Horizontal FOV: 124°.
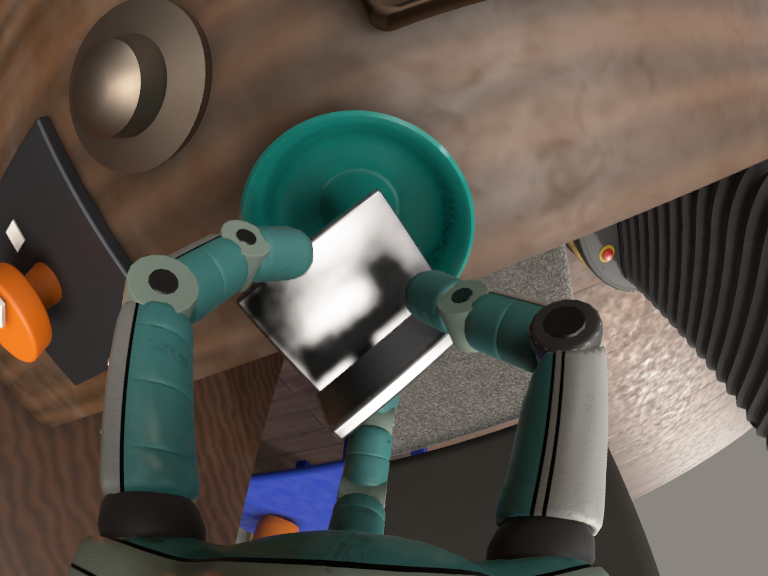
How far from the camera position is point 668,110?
157 mm

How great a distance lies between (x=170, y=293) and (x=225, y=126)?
14.5 cm

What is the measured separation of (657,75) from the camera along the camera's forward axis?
0.480 feet

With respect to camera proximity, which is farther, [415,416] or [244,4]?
[415,416]

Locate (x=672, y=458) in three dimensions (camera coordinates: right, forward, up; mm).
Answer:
(2341, 1952, -1384)

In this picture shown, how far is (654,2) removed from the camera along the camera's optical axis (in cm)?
12.0

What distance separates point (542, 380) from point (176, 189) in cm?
21.8

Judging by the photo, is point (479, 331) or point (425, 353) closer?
point (479, 331)

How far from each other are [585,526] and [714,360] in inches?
28.58

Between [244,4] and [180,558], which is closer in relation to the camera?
[180,558]

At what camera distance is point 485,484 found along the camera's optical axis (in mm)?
608

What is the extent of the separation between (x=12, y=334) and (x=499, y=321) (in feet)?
1.047

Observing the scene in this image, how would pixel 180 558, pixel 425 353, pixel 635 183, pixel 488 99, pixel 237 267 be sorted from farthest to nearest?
pixel 635 183 > pixel 488 99 > pixel 425 353 > pixel 237 267 > pixel 180 558

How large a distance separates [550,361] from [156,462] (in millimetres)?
75

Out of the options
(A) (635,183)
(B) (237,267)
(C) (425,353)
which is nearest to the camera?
(B) (237,267)

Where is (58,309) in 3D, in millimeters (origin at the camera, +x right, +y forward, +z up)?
(-289, 219, -19)

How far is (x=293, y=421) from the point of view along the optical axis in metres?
1.446

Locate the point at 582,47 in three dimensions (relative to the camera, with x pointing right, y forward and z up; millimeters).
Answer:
(112, 145, 136)

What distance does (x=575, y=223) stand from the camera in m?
0.202

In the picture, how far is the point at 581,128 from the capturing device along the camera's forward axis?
0.170 m

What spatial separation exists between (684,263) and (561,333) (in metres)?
0.661

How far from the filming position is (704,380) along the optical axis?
1444 mm

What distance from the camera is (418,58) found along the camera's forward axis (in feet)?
0.508
